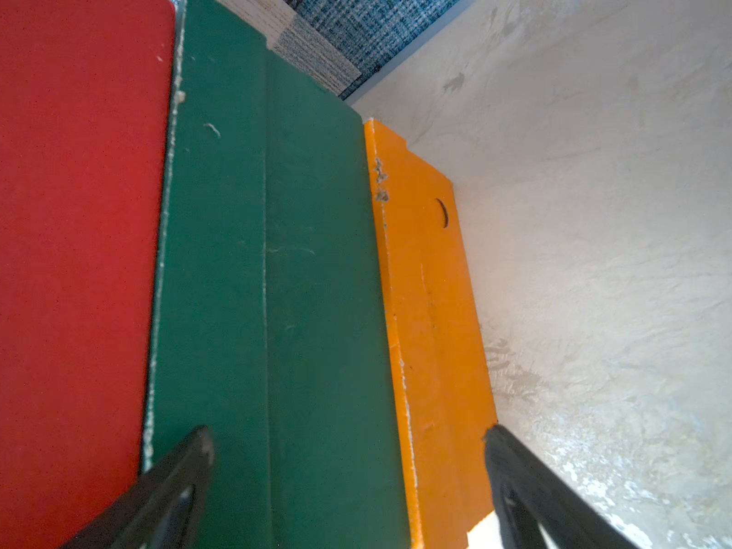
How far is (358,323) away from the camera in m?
0.16

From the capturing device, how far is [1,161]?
0.08 metres

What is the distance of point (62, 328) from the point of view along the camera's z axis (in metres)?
0.08

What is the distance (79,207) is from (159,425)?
0.07 metres

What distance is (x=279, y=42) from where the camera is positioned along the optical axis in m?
0.39

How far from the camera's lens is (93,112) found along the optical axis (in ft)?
0.31

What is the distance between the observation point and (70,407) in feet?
0.25

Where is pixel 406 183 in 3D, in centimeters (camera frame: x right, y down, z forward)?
(2.9, -6.2, 22.7)

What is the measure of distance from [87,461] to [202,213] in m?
0.08

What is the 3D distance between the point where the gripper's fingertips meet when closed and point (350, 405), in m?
0.05

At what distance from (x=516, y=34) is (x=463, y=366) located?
0.884ft

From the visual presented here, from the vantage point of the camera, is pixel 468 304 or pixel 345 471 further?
pixel 468 304

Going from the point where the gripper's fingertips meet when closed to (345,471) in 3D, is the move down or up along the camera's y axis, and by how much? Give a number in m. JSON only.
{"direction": "down", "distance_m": 0.030}

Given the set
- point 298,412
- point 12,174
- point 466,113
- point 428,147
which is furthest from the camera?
point 428,147

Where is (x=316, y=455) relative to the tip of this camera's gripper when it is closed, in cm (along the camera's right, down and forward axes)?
(-1.6, 2.0, 3.1)

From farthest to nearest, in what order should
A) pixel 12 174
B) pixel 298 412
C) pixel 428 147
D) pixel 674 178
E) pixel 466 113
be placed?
1. pixel 428 147
2. pixel 466 113
3. pixel 674 178
4. pixel 298 412
5. pixel 12 174

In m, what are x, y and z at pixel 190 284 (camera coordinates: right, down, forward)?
(-0.061, 0.003, 0.103)

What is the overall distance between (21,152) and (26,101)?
15 mm

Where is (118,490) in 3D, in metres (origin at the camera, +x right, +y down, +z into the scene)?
(-0.067, 0.055, 0.080)

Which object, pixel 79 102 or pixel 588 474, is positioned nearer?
pixel 79 102

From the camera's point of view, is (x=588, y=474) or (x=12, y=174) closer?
(x=12, y=174)

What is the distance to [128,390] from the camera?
8.6 cm

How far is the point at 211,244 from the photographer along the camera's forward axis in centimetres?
11.1

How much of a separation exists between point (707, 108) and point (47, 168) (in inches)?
12.51

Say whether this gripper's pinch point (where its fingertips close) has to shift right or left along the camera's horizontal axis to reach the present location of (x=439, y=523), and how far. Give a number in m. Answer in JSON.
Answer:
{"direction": "right", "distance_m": 0.043}

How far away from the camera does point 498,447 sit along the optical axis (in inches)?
3.54
